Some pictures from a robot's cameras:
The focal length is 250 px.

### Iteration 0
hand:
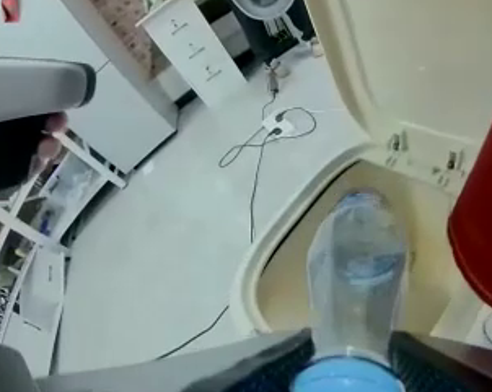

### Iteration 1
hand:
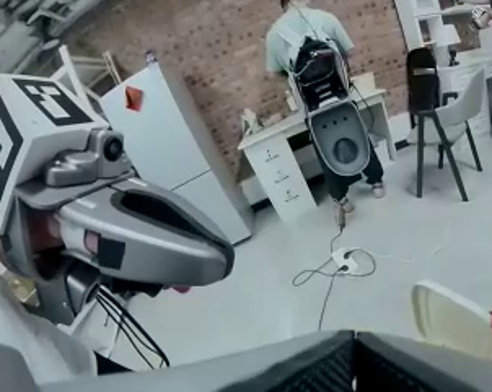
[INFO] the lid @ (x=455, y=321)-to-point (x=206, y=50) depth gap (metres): 1.9
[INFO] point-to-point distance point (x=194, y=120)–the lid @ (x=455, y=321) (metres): 2.1
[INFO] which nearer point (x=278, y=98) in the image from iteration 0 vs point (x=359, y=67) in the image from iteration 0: point (x=359, y=67) in the image from iteration 0
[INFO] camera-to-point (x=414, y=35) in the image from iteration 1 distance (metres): 1.7
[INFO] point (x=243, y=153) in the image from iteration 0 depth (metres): 1.2
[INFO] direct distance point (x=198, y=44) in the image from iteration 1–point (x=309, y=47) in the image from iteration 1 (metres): 1.3
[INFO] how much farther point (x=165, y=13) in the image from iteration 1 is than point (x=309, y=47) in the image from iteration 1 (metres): 0.9
